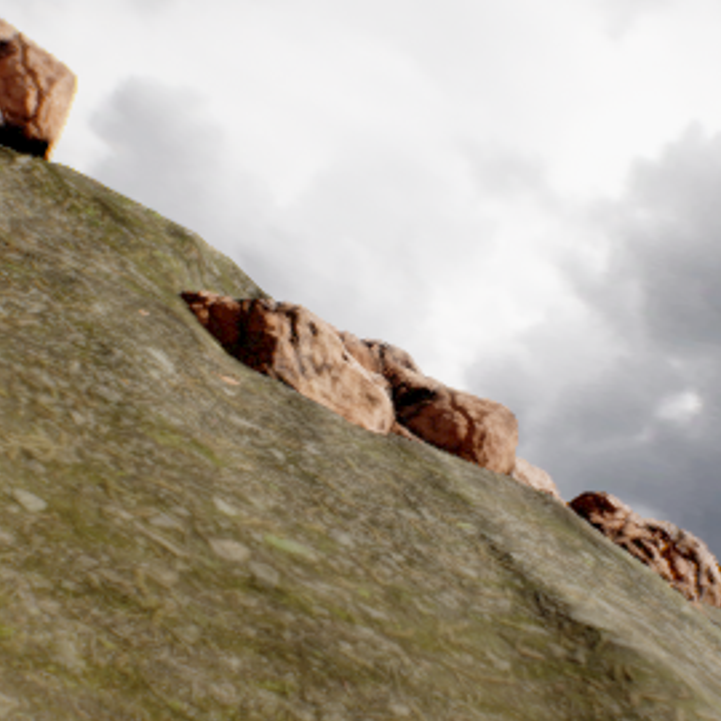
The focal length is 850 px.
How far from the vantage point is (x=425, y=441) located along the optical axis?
5671cm

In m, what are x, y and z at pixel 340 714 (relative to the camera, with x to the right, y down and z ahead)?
(-0.37, 7.65, 18.30)

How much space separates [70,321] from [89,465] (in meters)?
14.2

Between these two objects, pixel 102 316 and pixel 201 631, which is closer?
pixel 201 631

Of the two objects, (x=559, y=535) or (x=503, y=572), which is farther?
(x=559, y=535)

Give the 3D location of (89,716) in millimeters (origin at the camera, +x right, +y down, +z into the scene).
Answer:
(-4668, 6266, 15187)

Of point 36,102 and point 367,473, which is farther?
point 36,102

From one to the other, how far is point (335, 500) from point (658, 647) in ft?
44.6

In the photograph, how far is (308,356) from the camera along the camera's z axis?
5755 cm

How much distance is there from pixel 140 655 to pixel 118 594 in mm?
2500

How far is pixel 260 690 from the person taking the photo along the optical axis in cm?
1830

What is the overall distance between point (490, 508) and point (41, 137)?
53330mm

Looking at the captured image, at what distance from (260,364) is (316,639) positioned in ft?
111

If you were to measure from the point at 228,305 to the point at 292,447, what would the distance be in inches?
839

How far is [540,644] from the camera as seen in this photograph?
86.4 feet

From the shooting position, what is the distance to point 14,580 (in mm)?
18693

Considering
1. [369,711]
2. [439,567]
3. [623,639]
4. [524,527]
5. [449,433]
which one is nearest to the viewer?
[369,711]

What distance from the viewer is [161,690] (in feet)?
55.7

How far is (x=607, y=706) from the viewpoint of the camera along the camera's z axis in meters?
22.8

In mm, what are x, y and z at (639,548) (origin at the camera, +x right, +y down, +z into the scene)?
(16987, 11484, 50223)

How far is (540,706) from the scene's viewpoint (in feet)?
72.8

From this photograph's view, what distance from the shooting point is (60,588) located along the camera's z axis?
63.0 ft

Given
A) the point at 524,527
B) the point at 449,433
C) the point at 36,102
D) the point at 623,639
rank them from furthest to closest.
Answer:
the point at 36,102 → the point at 449,433 → the point at 524,527 → the point at 623,639
